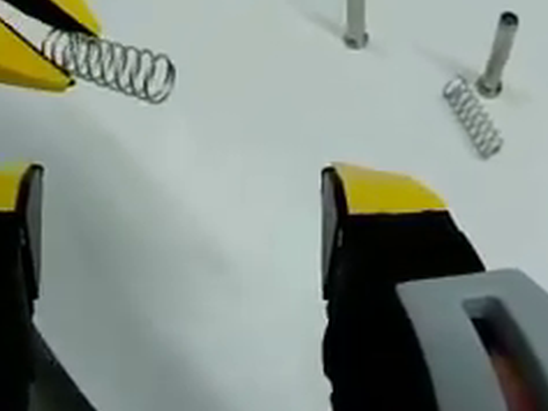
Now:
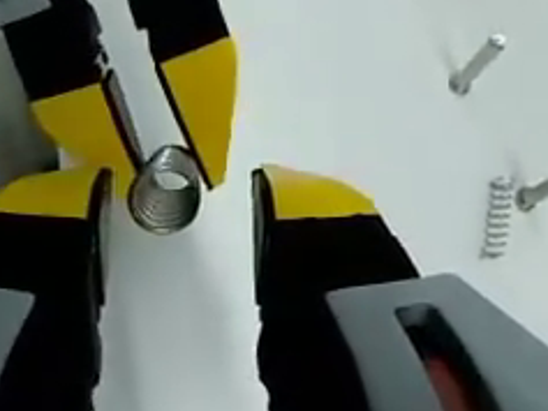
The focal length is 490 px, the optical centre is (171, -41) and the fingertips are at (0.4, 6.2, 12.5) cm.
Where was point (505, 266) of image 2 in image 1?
[511, 149]
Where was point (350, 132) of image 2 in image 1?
[272, 132]
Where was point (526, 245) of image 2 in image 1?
[512, 121]
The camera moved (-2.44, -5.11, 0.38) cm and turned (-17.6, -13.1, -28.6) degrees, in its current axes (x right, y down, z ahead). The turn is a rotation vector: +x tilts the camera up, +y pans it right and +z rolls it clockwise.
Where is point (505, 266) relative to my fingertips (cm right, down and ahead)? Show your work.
Match in image 1: (511, 149)
Lens distortion: too large to triangulate
Depth by eye ≈ 19.6 cm
Right of the camera ≈ 19.8 cm
Down from the camera ≈ 18.2 cm
From the fingertips = (right, down, depth) − fingertips = (19.8, 18.2, 19.6) − (0.4, 6.2, 12.5) = (19.4, 12.0, 7.1) cm
Would closing now pinch that exact spot? no
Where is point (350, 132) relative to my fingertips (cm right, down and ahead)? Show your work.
Match in image 1: (272, 132)
Lens distortion: noticeable, but triangulation still works here
Corrected for the turn = (272, 132) rotated by (17.6, 13.1, 28.6) degrees = (320, 38)
Disparity in y = 38 − 132 = -94 px
Pixels from centre = 38 − (-41) = 79 px
Depth = (focal length × move down − pixels from centre × move ahead) ÷ disparity = (490 × (-5.11) − 79 × 0.38) ÷ (-94) = (-2503.9 − 30.02) ÷ (-94) = -2533.92 ÷ (-94) = 27.0 cm
Right of the camera ≈ 10.8 cm
Down from the camera ≈ 10.5 cm
From the fingertips = (right, down, depth) − fingertips = (10.8, 10.5, 27.0) − (0.4, 6.2, 12.5) = (10.4, 4.3, 14.5) cm
Would closing now pinch that exact spot? no
